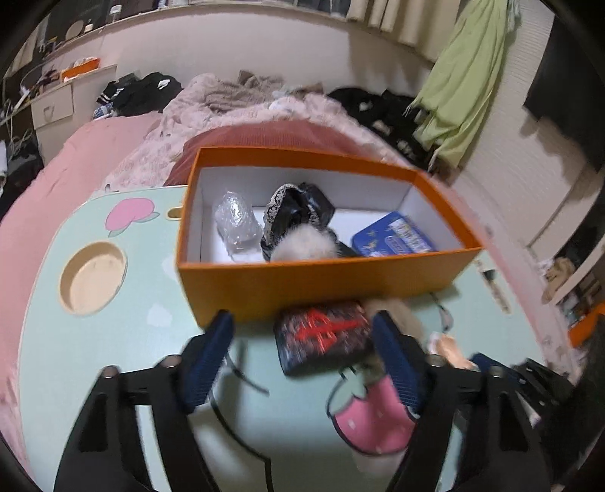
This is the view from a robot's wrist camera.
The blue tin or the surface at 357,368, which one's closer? Of the two, the surface at 357,368 and the blue tin, the one nearest the camera is the surface at 357,368.
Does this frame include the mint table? yes
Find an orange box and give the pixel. 321,281
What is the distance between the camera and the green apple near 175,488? I can't tell, because I don't see any green apple.
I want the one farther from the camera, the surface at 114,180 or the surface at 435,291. Comparing the surface at 435,291 and the surface at 114,180, the more distant object is the surface at 114,180.
